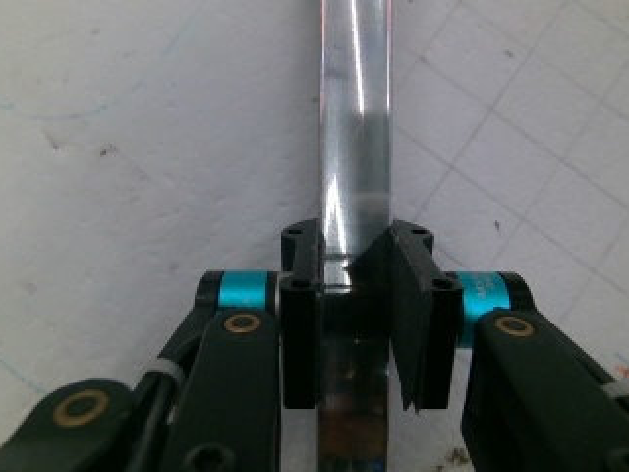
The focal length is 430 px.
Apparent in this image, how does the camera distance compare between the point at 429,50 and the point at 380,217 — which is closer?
the point at 380,217

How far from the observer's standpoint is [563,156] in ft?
0.379

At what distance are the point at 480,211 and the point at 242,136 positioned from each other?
6.7 centimetres

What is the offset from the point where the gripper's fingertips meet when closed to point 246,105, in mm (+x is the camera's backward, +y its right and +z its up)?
(-1, -27, 43)

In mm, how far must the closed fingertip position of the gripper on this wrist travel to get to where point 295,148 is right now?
34

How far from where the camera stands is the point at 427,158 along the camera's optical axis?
11.5cm

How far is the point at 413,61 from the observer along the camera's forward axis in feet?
0.381

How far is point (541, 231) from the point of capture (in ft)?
0.376

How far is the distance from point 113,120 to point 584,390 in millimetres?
118

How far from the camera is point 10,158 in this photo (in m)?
0.113

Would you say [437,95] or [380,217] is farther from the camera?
[437,95]

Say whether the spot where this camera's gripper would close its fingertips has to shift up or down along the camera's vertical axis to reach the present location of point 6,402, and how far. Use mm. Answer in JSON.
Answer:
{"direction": "down", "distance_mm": 36}

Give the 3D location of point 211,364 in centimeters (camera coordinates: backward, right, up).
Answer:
(-6.0, -1.5, -1.8)

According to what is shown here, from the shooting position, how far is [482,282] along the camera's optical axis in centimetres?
7.4

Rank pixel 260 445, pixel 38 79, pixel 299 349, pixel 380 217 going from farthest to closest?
1. pixel 38 79
2. pixel 380 217
3. pixel 299 349
4. pixel 260 445

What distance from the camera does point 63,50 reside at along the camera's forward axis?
0.375ft

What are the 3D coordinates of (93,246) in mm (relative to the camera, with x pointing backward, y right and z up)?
(-112, -58, -3)

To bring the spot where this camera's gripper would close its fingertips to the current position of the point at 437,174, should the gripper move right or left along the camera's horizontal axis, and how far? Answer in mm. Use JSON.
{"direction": "right", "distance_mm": 24}

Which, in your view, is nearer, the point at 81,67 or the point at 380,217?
the point at 380,217

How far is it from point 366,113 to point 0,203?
98 mm

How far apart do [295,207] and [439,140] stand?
43 millimetres

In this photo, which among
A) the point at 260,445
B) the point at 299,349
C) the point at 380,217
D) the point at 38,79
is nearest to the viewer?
the point at 260,445

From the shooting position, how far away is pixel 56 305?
0.111 m

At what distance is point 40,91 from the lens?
114 mm

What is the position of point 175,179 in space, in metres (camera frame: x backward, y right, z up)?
(-0.113, -0.037, 0.015)

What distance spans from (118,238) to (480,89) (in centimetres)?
10.5
